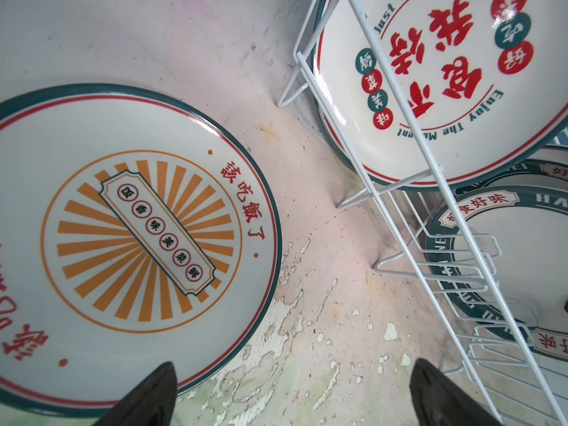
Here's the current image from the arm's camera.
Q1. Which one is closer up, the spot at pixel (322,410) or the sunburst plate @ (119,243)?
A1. sunburst plate @ (119,243)

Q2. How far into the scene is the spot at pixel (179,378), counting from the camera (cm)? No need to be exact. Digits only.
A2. 15

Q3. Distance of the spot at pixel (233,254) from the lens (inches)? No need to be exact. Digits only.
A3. 7

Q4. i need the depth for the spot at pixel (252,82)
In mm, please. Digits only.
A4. 240

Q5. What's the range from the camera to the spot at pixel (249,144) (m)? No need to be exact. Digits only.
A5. 0.22

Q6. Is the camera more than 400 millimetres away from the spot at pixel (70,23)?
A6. no

